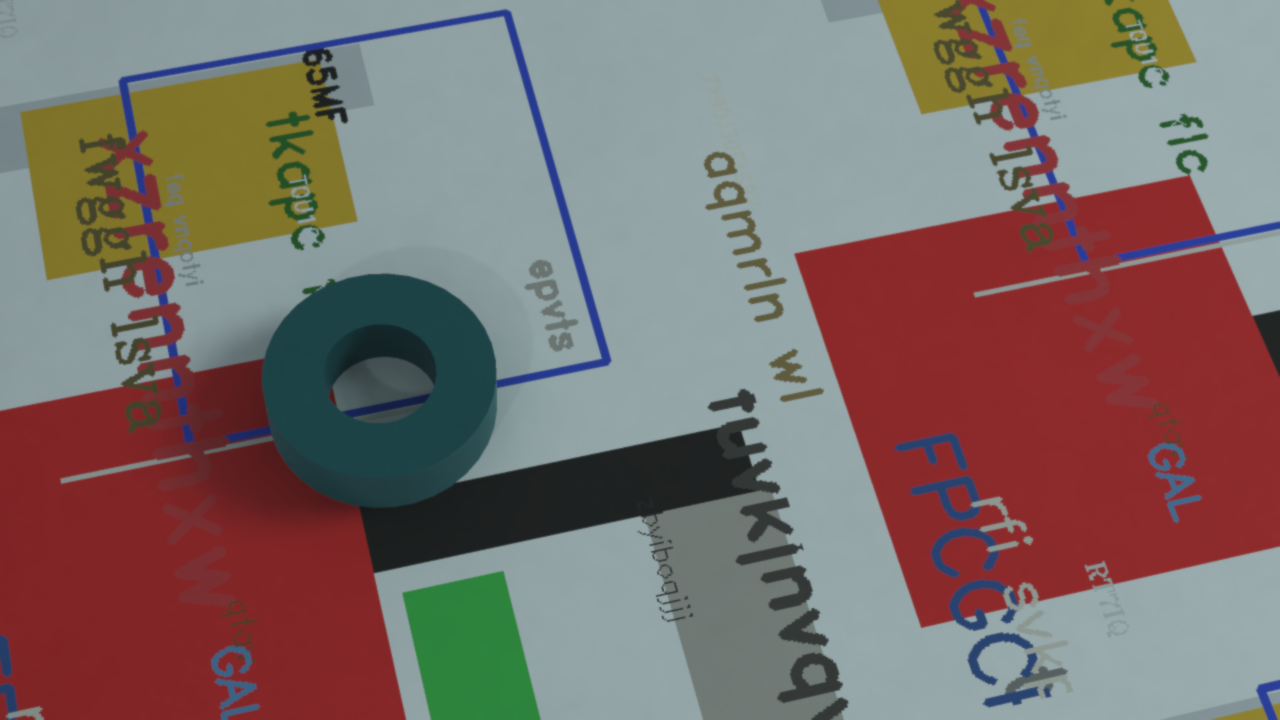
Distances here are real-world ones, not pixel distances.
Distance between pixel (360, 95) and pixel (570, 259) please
About 8.8 cm apart.
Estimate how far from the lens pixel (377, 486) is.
Roughly 65.0 cm.
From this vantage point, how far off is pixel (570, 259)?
70.5 cm from the camera.
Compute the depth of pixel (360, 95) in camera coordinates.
Estimated at 73.1 cm.
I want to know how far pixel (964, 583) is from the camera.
Around 65.8 cm.
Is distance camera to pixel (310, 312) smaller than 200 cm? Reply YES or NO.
YES
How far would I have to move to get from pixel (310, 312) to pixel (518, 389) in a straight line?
Approximately 6.4 cm.
